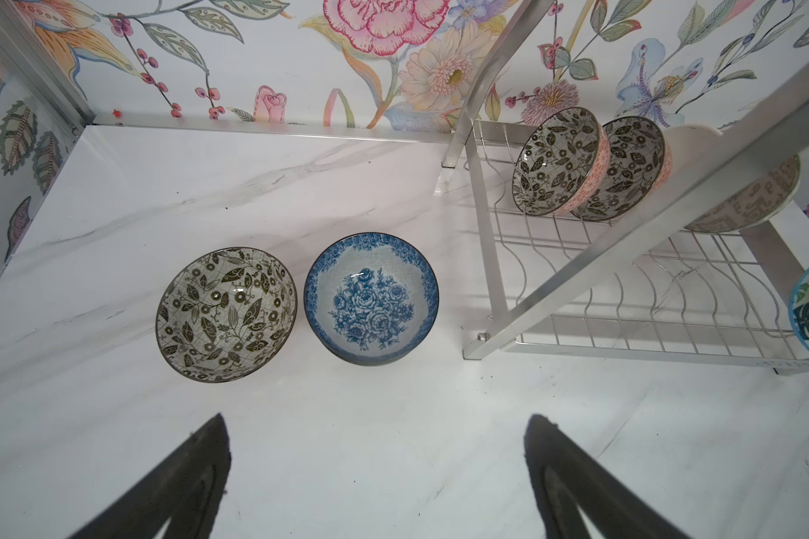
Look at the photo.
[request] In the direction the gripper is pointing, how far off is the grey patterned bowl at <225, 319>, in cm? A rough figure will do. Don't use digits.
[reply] nineteen centimetres
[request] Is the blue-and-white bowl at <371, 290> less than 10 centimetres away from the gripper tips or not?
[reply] nope
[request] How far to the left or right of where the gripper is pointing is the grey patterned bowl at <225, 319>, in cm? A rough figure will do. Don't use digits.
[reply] left: fifteen centimetres
